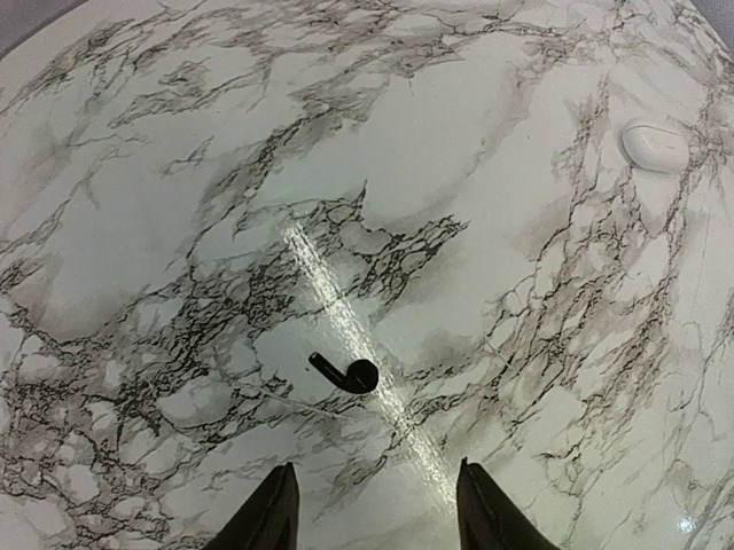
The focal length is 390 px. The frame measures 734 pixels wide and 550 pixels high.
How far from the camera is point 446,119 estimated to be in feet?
0.70

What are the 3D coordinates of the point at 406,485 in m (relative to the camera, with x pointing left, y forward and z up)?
(-0.016, 0.174, -0.100)

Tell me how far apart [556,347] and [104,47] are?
0.36 metres

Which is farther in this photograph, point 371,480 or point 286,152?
point 286,152

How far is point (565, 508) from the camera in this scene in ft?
0.59

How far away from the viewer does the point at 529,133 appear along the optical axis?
220mm

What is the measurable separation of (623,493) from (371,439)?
171mm

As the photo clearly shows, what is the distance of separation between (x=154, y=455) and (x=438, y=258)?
17.8cm

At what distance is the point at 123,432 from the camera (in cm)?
15.9

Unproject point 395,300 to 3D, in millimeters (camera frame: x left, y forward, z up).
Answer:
(-10, 190, -9)

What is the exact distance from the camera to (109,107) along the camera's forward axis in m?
0.19

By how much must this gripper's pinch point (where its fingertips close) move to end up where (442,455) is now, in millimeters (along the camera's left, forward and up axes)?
(-33, 86, -33)

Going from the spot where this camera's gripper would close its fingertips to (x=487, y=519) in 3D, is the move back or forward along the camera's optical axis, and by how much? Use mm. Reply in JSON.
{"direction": "back", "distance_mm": 27}

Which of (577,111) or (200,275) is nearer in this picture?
(200,275)

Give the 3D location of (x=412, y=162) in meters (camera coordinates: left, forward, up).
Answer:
(-0.021, 0.204, 0.066)

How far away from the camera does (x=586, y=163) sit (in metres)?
0.22

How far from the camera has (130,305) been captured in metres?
0.17

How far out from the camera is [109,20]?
0.20m

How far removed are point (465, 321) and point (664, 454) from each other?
0.591 feet

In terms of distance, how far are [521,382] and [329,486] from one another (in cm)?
11.1

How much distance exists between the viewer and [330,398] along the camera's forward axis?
17.7cm

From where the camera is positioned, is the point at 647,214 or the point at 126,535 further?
the point at 647,214

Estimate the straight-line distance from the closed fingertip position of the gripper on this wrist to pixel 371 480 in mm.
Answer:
90

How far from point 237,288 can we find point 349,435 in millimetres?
89

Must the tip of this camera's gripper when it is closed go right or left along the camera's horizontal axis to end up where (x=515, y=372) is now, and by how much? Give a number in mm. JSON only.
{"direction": "right", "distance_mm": 73}
